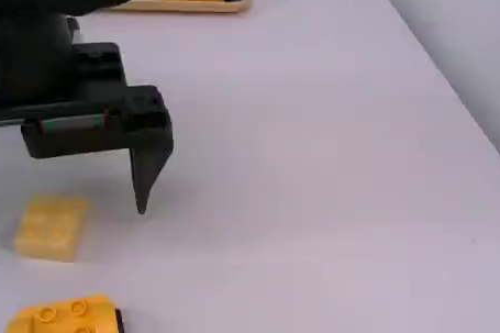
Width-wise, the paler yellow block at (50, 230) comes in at 35 millimetres.
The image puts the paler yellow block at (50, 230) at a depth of 268 millimetres.
